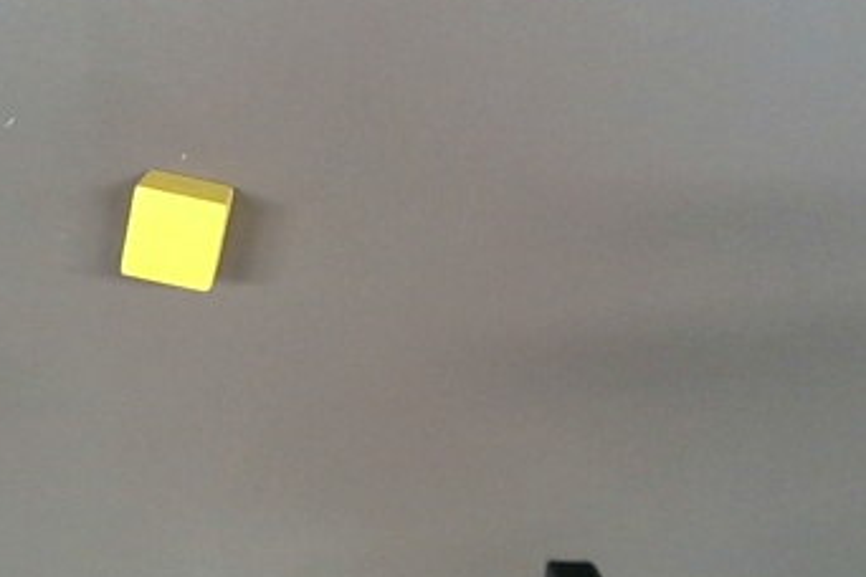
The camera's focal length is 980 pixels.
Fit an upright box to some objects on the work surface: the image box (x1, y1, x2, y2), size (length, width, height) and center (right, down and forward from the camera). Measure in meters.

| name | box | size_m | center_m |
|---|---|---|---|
| yellow cube | [122, 170, 233, 291] | [0.054, 0.050, 0.049] | [-0.138, -0.035, 0.528] |

